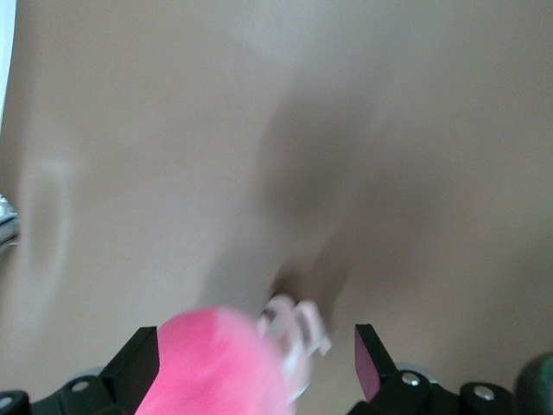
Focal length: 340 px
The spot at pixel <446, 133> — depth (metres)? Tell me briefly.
Maybe 0.515 meters.

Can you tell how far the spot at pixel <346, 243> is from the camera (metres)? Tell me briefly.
0.596 meters.

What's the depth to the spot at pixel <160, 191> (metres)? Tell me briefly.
Somewhere near 0.569 meters.

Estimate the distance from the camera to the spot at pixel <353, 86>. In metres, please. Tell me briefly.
0.493 meters from the camera.

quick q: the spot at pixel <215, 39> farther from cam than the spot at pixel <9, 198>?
no

